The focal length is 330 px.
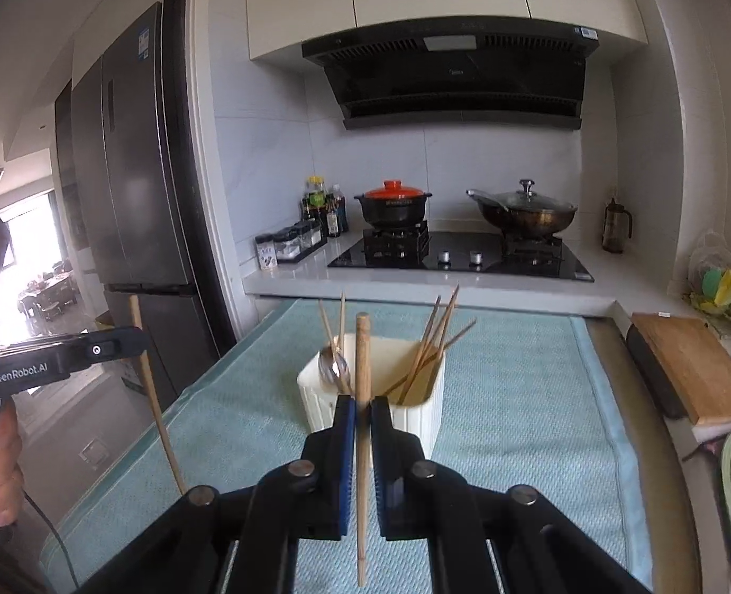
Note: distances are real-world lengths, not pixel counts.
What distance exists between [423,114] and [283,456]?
1.133 m

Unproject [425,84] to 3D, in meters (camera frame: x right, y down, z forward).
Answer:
(0.206, -0.729, 0.928)

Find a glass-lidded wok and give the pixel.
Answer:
[524, 211]

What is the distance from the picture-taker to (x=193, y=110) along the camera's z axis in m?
0.691

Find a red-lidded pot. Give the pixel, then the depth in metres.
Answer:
(393, 204), 0.964 metres

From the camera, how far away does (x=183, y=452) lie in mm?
414

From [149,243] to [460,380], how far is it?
1095 mm

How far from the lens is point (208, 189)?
0.790 m

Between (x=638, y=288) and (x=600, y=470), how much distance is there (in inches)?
23.60

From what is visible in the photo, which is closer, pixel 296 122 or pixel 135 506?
pixel 135 506

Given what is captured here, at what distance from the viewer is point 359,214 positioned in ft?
4.466

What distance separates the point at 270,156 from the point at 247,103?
0.219m

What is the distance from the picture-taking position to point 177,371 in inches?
48.44

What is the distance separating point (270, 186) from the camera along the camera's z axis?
3.492 ft

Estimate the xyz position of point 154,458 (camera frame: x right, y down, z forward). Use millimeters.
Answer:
(-344, 256, 397)

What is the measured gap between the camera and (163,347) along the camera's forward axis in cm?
120.6

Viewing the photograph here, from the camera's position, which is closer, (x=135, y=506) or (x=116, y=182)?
(x=135, y=506)

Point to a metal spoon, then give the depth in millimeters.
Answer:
(332, 367), 426 millimeters

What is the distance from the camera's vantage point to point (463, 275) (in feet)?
2.639

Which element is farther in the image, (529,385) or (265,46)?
(265,46)
